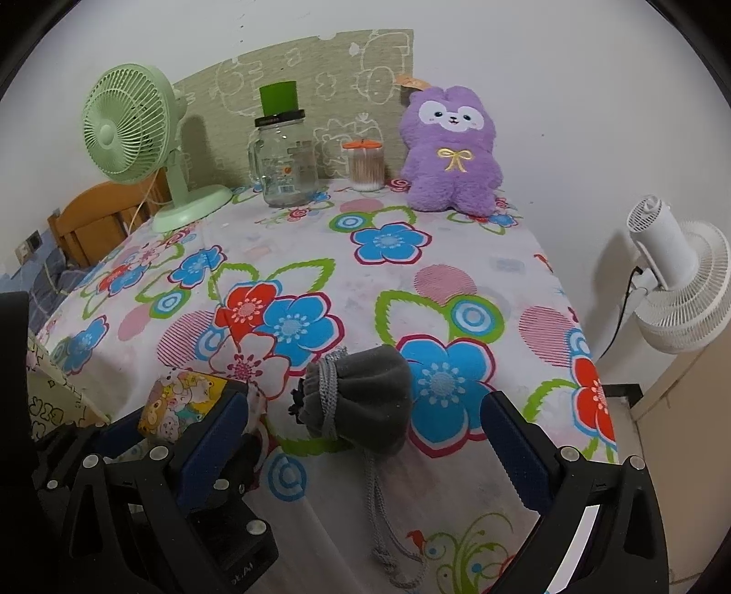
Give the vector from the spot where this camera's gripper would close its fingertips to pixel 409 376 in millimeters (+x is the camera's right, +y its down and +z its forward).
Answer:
(22, -6, 5)

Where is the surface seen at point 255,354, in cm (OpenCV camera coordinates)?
(-7.6, 2.9, 18.6)

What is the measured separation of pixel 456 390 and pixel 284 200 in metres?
0.34

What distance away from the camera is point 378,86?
35.0cm

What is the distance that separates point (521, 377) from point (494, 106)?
1.419 ft

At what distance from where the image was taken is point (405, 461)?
12.9 centimetres

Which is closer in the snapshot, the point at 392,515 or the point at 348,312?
the point at 392,515

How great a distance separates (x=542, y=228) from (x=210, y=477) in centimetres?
60.0

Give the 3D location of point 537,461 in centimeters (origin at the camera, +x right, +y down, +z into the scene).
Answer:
(5.1, 4.4, 6.3)

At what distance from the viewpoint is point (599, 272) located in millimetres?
477

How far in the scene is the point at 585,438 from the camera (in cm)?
11.9

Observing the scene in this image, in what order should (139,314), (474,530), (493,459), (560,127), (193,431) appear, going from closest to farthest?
1. (193,431)
2. (474,530)
3. (493,459)
4. (139,314)
5. (560,127)

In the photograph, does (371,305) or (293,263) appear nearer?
(371,305)

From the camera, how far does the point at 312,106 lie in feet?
1.27

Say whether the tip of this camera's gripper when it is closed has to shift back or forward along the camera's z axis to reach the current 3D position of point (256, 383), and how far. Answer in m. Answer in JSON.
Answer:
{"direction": "forward", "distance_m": 0.040}

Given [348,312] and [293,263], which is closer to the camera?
[348,312]

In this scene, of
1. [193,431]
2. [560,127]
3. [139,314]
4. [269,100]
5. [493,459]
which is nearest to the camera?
[193,431]

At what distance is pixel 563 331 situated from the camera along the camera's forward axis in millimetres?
182

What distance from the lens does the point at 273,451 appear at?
135mm

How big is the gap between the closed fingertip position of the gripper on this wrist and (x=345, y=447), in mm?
36

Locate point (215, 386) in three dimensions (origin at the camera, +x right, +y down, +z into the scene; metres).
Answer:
(-0.083, 0.041, 0.140)

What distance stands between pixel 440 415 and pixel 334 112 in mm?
480

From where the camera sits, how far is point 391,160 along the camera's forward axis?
43.7 cm

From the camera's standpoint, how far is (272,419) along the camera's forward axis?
0.15 m

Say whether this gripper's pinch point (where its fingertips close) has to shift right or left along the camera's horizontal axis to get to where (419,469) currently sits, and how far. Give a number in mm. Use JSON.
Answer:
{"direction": "right", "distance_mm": 27}

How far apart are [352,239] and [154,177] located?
55.7 cm

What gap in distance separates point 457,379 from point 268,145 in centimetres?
36.3
